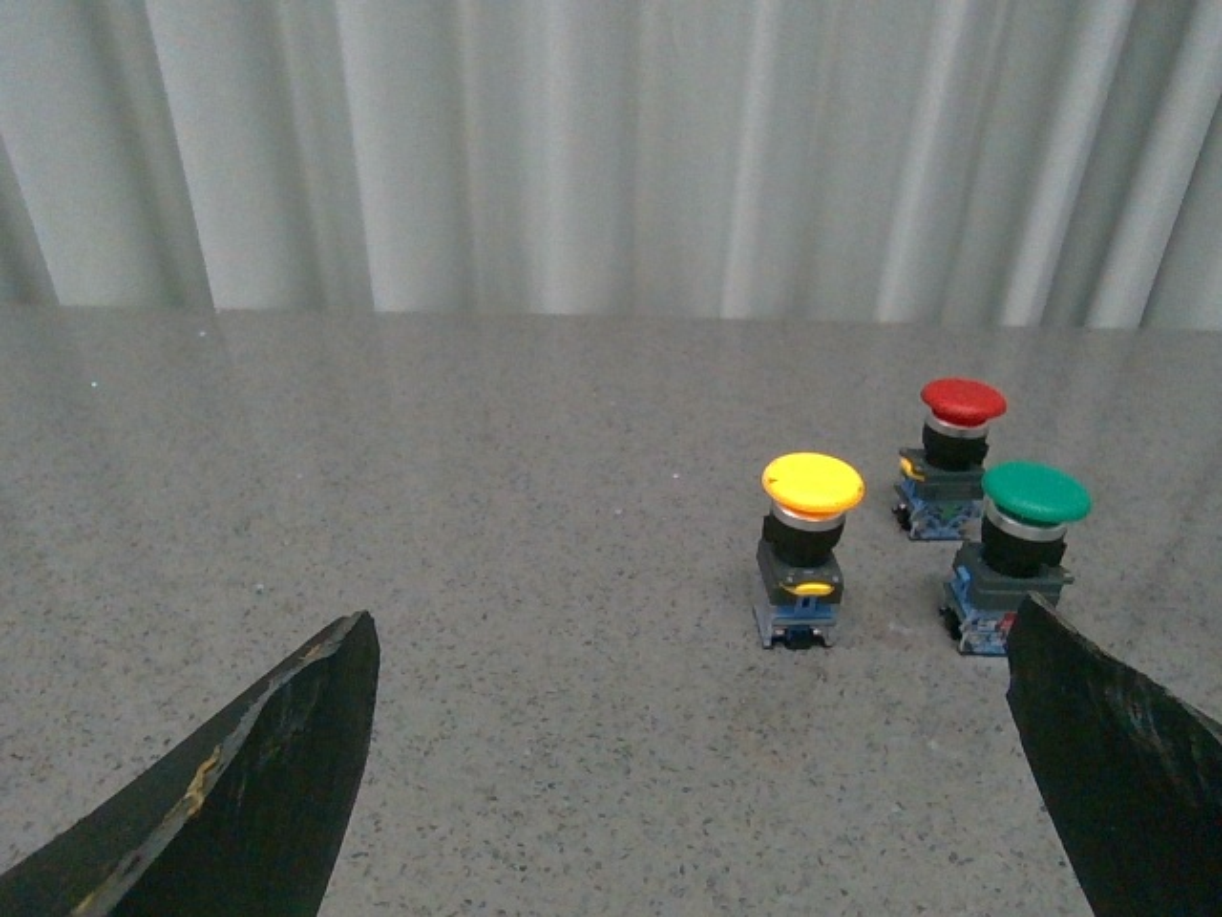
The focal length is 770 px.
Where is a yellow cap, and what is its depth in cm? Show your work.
Location: (808, 482)
Edge pixels: (764, 485), (863, 485)
Span in the image = 863 - 764 = 99 px
True span ≈ 3.8 cm
Depth = focal length × true span / span in the image = 770 × 3.8 / 99 = 29.6 cm
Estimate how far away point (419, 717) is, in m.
0.282
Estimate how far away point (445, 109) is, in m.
0.626
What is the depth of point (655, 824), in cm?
24.4
